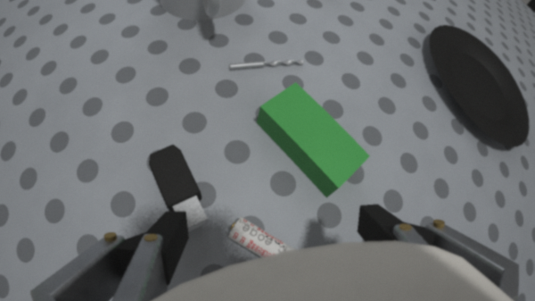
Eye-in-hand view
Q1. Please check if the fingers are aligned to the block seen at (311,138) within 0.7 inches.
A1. No

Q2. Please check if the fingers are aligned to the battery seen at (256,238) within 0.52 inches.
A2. No

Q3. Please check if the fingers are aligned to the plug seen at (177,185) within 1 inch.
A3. No

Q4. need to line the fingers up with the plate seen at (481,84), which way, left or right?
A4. Right

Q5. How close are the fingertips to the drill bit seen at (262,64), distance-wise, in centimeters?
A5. 14.1 centimeters

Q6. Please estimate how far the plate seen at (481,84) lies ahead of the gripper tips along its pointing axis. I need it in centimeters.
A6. 14.7 centimeters

